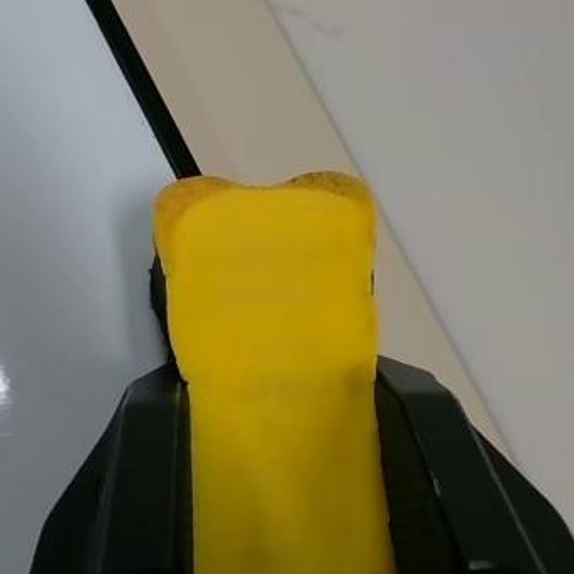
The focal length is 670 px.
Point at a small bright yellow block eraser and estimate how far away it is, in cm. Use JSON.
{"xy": [268, 264], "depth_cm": 9.0}
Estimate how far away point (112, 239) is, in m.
0.108
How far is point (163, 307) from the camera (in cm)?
10.4
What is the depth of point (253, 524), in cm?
7.9
